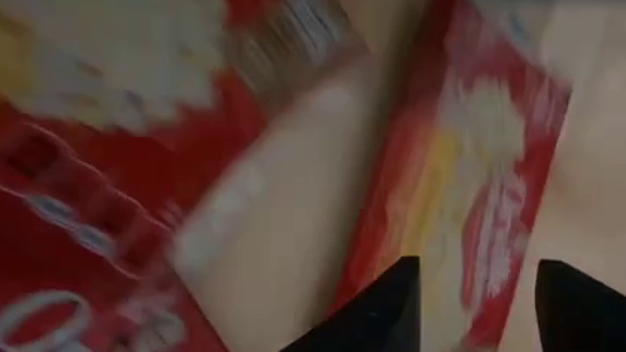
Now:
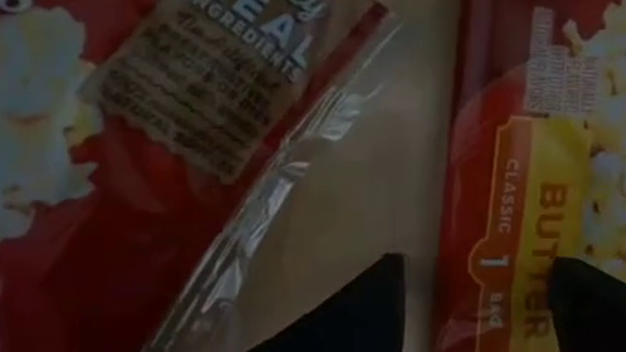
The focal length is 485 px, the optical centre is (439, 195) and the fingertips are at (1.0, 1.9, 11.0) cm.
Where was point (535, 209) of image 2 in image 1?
[429, 179]
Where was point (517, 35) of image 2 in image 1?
[440, 77]
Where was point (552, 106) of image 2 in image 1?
[447, 121]
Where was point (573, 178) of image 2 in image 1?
[445, 167]
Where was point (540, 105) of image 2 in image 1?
[443, 118]
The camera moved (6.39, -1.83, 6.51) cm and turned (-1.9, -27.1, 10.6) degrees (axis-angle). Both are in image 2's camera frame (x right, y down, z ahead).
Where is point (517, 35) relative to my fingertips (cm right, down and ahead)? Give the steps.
Same point in image 1: (440, 77)
Lens distortion: small
Corrected for the turn = (440, 77) rotated by (1.9, 27.1, -10.6) degrees = (660, 24)
Parallax in x = 660 - 517 = 143 px
Pixels from centre = 660 - 439 = 221 px
Depth = (focal length · move right - pixels from centre · move ahead) / parallax = (485 · 6.39 - 221 · 6.51) / 143 = (3099.15 - 1438.71) / 143 = 1660.44 / 143 = 11.6 cm
Right of the camera = (x - centre x) · depth / focal length = (517 - 439) · 11.6 / 485 = 1.9 cm
Down from the camera = (y - centre y) · depth / focal length = (35 - 195) · 11.6 / 485 = -3.8 cm
Offset = (right, down, depth) - fingertips = (1.9, -3.8, 11.6) - (1.0, 1.9, 11.0) = (0.9, -5.7, 0.6) cm
Would the fingertips close on that exact spot? no
